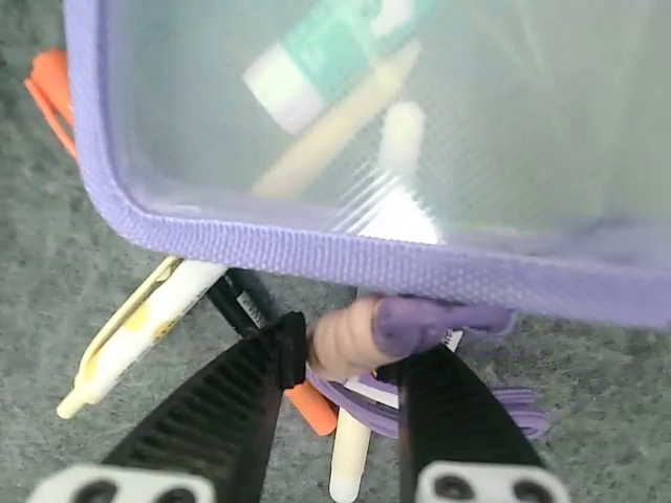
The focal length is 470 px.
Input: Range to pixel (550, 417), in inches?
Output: 6.5 inches
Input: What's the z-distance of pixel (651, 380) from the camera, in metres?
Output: 0.161 metres
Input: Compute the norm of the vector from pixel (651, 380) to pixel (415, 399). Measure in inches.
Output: 4.4 inches
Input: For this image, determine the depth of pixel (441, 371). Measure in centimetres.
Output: 10.8 centimetres
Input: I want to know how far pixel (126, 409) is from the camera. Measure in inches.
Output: 6.4 inches
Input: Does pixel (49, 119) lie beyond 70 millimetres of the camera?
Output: Yes
